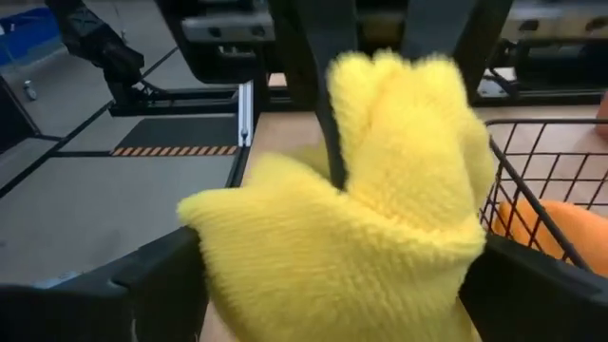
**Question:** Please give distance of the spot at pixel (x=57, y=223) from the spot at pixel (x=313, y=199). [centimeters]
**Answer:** ~183.5 centimeters.

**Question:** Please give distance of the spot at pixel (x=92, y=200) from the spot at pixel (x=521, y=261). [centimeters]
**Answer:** ~187.3 centimeters.

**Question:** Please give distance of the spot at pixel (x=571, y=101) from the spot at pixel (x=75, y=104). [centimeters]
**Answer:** ~304.2 centimeters.

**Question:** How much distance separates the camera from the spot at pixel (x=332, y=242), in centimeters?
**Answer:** ~6.0 centimeters.

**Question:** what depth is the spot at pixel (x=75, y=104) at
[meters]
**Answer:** ~2.461 meters.

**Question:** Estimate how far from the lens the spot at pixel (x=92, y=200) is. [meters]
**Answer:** ~1.558 meters.

